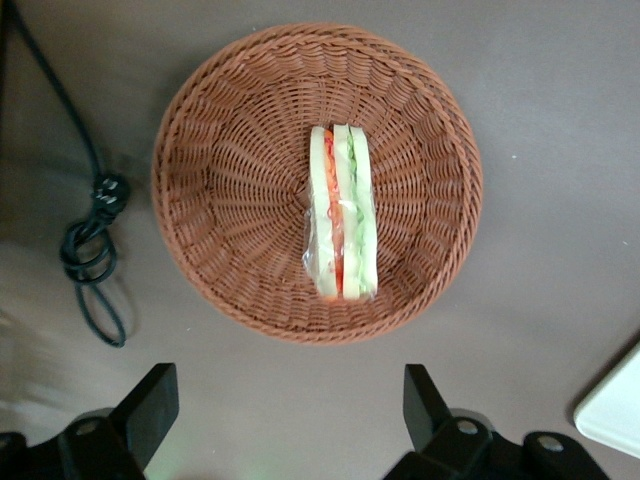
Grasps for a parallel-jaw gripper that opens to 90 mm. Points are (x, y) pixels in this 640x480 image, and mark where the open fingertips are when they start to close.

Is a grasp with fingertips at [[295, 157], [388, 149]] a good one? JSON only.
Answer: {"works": false, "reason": "slips"}

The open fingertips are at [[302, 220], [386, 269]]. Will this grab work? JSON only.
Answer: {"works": false, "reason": "slips"}

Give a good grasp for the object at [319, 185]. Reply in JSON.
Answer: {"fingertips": [[296, 247], [395, 242]]}

